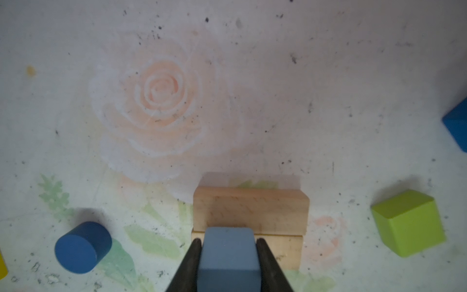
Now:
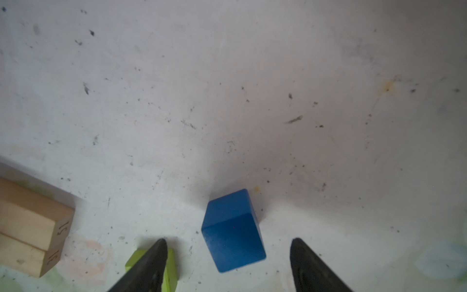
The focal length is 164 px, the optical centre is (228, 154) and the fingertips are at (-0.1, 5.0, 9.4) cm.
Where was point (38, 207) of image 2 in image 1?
[283, 194]
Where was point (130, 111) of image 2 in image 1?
[340, 60]
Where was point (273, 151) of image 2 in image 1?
out of view
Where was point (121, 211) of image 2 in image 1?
[347, 171]
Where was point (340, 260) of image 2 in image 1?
out of view
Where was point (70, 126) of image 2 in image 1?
[283, 105]
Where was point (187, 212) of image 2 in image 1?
[418, 142]
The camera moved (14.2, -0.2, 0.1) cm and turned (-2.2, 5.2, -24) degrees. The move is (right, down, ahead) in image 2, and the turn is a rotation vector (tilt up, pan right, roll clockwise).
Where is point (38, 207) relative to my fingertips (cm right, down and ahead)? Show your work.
Same point in image 1: (283, 194)
Lens distortion: small
Without the rotation = (283, 194) rotated by (2.2, -5.2, 24) degrees = (248, 202)
Disparity in x = 248 - 38 = 210 px
Pixels from centre = 248 - 228 = 20 px
Depth = (focal length * move right - pixels from centre * move ahead) / disparity = (164 * 14.2 - 20 * 0.1) / 210 = (2328.8 - 2) / 210 = 2326.8 / 210 = 11.1 cm
Right of the camera: about -12.9 cm
Down from the camera: about 3.3 cm
From the fingertips = (right, down, depth) - fingertips = (-12.9, 3.3, 11.1) - (-0.1, 5.0, 9.4) = (-12.8, -1.7, 1.7) cm
Would the fingertips close on that exact spot? no
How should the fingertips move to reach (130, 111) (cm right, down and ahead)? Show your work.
Same point in image 1: (340, 60)
Lens distortion: small
Without the rotation = (340, 60) rotated by (2.2, -5.2, 24) degrees = (349, 107)
Disparity in x = 349 - 130 = 219 px
Pixels from centre = 349 - 228 = 121 px
Depth = (focal length * move right - pixels from centre * move ahead) / disparity = (164 * 14.2 - 121 * 0.1) / 219 = (2328.8 - 12.1) / 219 = 2316.7 / 219 = 10.6 cm
Right of the camera: about -6.4 cm
Down from the camera: about -2.6 cm
From the fingertips = (right, down, depth) - fingertips = (-6.4, -2.6, 10.6) - (-0.1, 5.0, 9.4) = (-6.3, -7.6, 1.2) cm
Would the fingertips close on that exact spot? no
